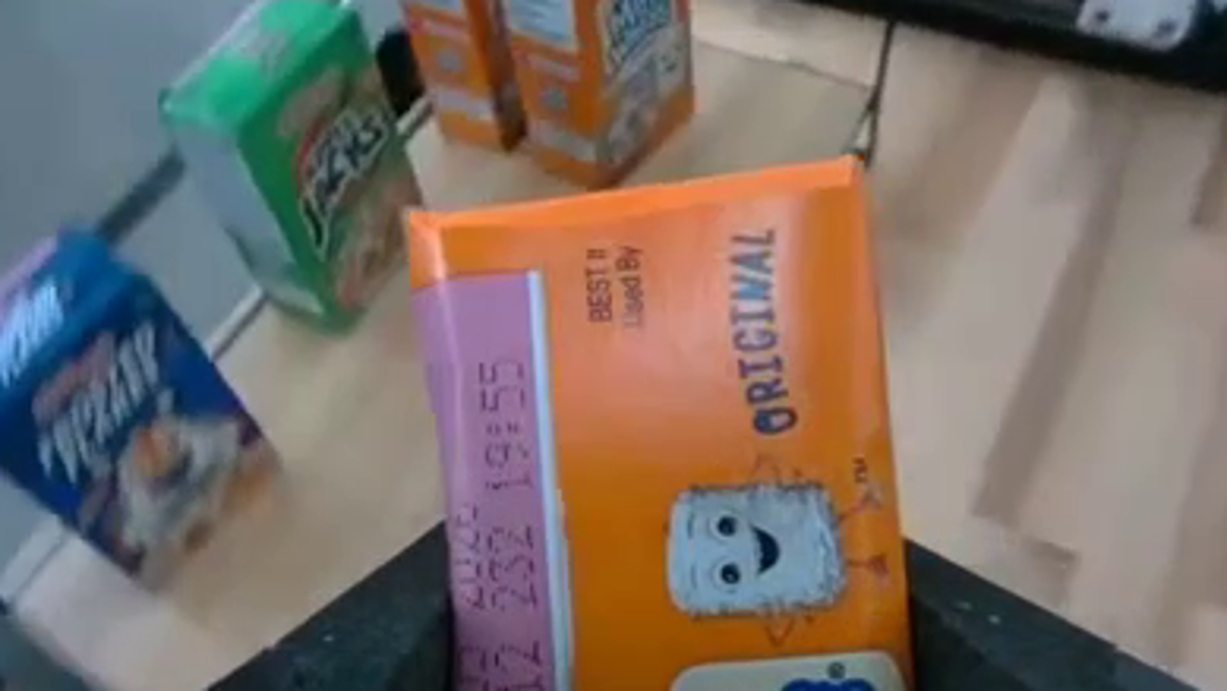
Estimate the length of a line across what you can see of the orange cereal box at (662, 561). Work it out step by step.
Physical size ≈ 3.7 cm
Edges: (451, 573), (899, 549)
Size in pixels = √((899 - 451)² + (573 - 549)²) = 449 px
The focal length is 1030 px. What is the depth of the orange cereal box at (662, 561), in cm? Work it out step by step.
Depth = focal length · physical size / size in pixels = 1030 · 3.7 / 449 = 8.5 cm
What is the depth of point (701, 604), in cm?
8.3
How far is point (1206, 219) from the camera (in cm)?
47.8
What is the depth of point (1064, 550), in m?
0.399
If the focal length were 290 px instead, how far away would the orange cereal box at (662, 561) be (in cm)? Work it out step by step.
Depth = focal length · physical size / size in pixels = 290 · 3.7 / 449 = 2.4 cm
